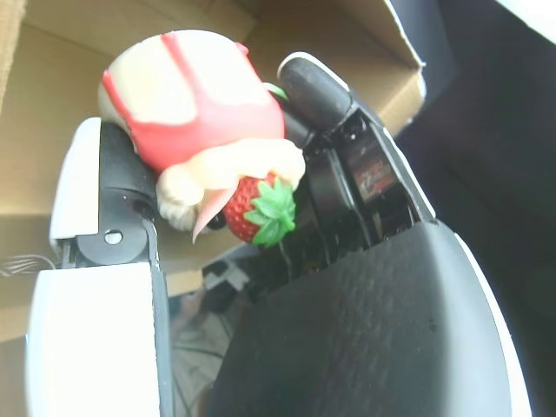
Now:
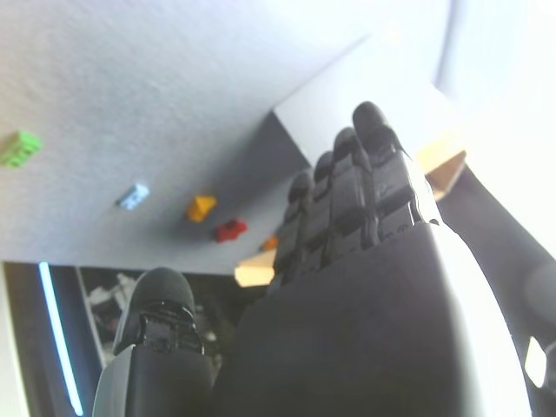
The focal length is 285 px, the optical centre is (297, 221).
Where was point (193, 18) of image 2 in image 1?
out of view
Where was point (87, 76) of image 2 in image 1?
out of view
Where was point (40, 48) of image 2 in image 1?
out of view
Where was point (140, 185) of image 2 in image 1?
out of view
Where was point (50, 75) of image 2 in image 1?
out of view
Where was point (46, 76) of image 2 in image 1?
out of view
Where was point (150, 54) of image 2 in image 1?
out of view
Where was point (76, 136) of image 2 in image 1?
out of view
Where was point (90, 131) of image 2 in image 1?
out of view
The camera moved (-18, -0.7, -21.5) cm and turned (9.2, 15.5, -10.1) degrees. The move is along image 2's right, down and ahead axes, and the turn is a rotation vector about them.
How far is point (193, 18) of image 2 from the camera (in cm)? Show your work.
In image 1: out of view, so can't triangulate
Depth by eye ≈ 21.5 cm
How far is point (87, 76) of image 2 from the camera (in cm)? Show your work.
In image 1: out of view, so can't triangulate
Depth by eye ≈ 21.1 cm
